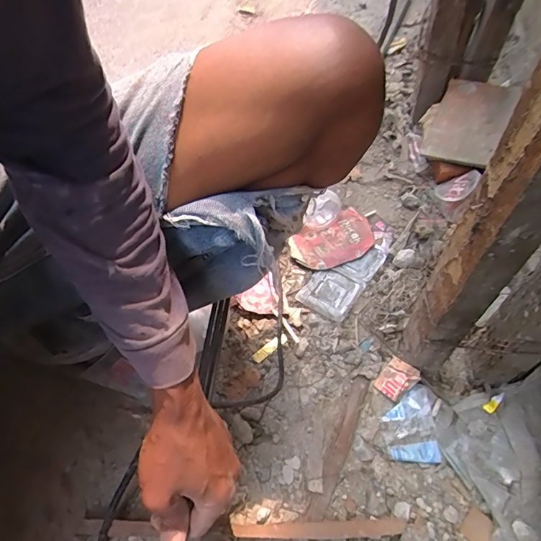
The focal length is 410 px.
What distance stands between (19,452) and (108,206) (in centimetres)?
35.1

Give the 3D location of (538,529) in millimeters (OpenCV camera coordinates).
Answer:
(302, 291, 465)

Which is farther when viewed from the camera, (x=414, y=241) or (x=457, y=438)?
(x=414, y=241)

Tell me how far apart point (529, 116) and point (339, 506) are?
44.7 centimetres

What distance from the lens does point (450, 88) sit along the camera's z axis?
751mm

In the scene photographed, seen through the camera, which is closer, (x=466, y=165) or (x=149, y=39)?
(x=466, y=165)

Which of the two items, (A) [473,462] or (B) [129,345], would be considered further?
(A) [473,462]

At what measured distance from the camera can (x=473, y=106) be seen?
0.722 m

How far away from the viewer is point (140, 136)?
1.107ft

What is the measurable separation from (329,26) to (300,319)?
400 mm

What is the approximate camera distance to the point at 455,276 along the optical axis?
1.340 feet

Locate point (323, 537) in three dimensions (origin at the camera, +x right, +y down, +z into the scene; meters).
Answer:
(0.058, 0.295, 0.457)

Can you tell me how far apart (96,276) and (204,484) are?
0.196 m

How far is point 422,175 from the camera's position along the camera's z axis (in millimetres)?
765

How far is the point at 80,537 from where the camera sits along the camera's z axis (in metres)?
0.458

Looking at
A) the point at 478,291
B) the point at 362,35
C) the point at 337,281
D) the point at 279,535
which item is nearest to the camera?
the point at 362,35

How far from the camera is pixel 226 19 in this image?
3.616ft

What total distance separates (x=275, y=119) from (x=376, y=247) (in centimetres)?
40.5

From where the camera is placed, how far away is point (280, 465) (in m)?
0.508

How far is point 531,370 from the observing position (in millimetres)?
515

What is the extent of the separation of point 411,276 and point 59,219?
0.527m

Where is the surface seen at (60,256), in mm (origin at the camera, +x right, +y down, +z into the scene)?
(-155, -10, 306)

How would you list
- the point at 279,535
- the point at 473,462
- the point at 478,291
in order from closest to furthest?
the point at 478,291 → the point at 279,535 → the point at 473,462
